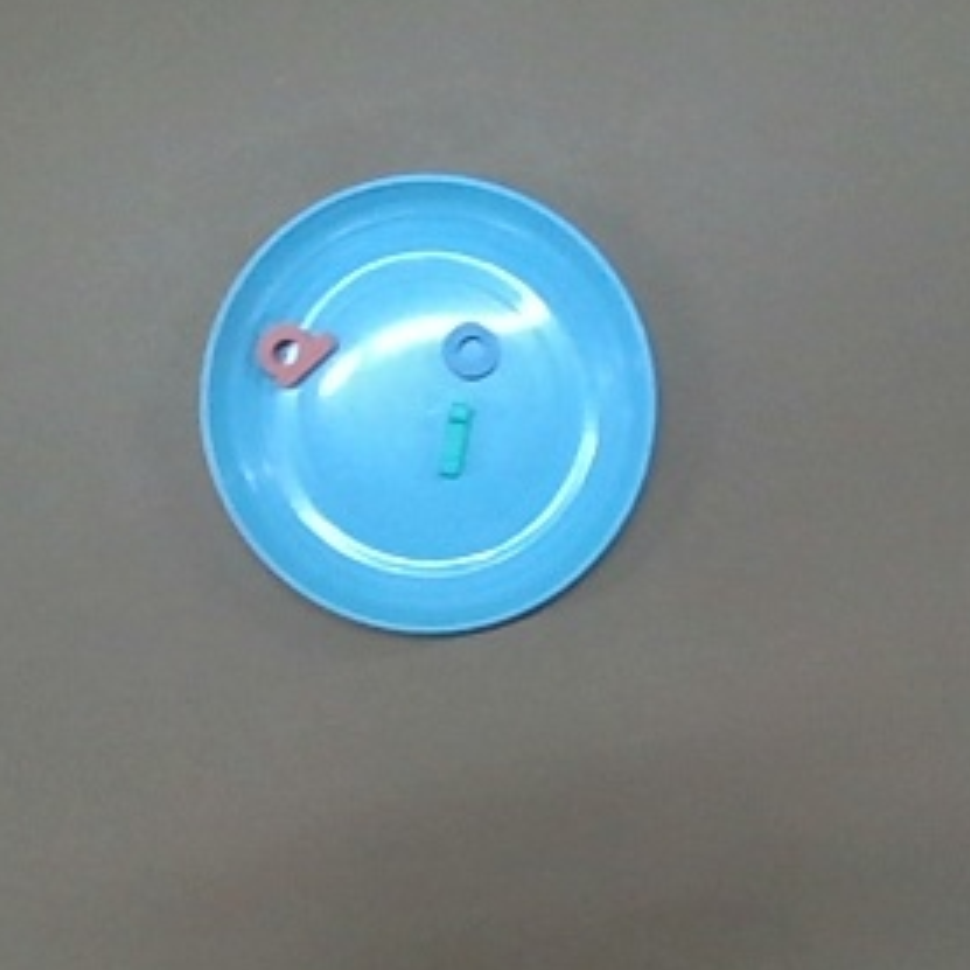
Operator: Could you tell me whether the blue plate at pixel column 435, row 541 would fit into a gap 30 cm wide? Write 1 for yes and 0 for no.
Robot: 1
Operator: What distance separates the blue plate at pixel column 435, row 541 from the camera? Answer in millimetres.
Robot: 616 mm
